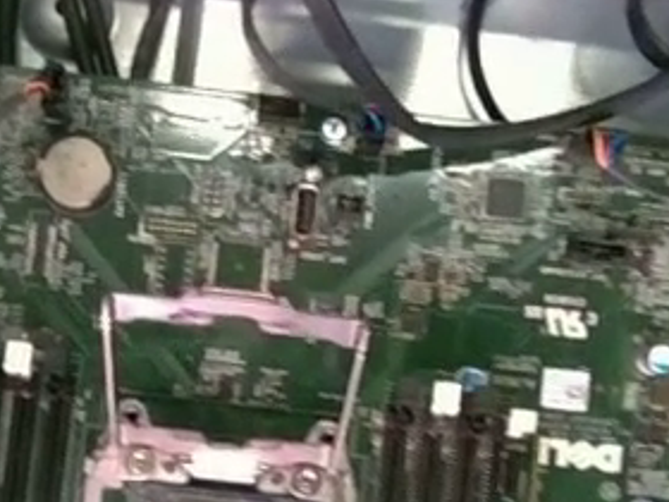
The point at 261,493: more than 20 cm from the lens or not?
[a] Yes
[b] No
a
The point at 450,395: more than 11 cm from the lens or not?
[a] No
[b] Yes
b
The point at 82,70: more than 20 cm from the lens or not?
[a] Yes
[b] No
a
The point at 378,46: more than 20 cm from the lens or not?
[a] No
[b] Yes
b
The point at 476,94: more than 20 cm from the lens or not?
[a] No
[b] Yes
b
